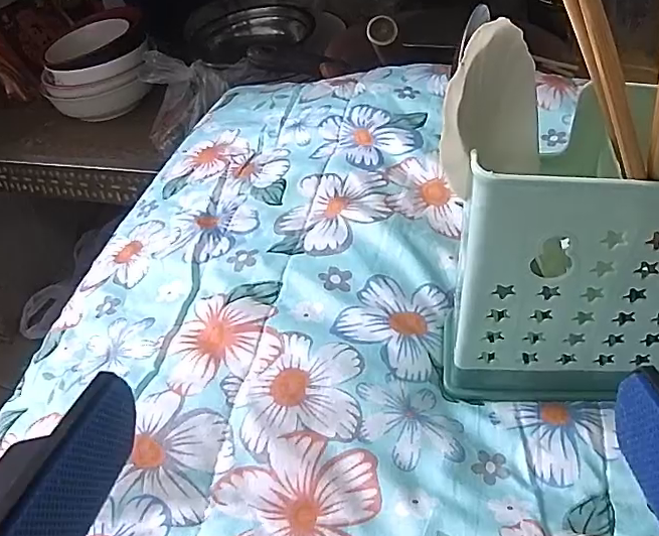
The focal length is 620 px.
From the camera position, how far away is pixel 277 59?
595 millimetres

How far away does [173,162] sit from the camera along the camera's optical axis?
0.484 metres

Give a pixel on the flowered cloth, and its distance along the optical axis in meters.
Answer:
(332, 475), 0.258 meters

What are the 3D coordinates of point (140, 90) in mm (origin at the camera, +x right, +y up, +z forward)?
(-255, 231, 771)

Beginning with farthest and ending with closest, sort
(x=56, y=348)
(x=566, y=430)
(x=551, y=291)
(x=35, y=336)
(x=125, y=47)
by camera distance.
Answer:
(x=35, y=336) > (x=125, y=47) > (x=56, y=348) > (x=566, y=430) > (x=551, y=291)

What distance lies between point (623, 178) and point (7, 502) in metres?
0.193

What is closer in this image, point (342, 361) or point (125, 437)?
point (125, 437)

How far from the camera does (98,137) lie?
0.760 m

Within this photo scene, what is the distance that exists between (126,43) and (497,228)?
0.679 metres

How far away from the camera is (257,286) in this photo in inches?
13.50

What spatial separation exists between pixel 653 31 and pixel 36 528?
0.672 meters

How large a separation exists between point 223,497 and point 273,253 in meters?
0.150

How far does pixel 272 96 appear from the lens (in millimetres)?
516

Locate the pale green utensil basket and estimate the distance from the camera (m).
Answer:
[656,273], 0.219 m

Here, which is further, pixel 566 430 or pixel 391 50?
pixel 391 50

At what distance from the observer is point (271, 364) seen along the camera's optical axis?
0.968 ft

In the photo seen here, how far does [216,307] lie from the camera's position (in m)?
0.332

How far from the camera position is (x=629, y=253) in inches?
8.36

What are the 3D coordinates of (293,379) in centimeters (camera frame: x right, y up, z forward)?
(-1.7, -5.2, 28.7)
